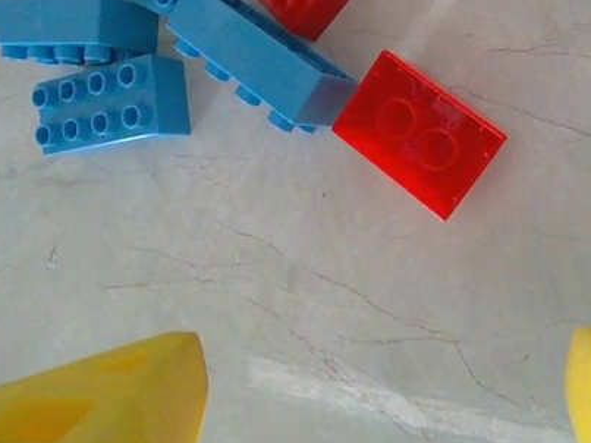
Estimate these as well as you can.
Suppose a hand presses on the camera-view right side of the long blue brick located at <257, 56> and shoves it sideways; will the long blue brick located at <257, 56> go toward the gripper or away from the gripper?
Away from the gripper.
A vertical partition drawn in the image halfway between the long blue brick located at <257, 56> and the lone red brick located at <421, 134> splits the picture in two. Which part holds the lone red brick located at <421, 134>: left or right?
Right.
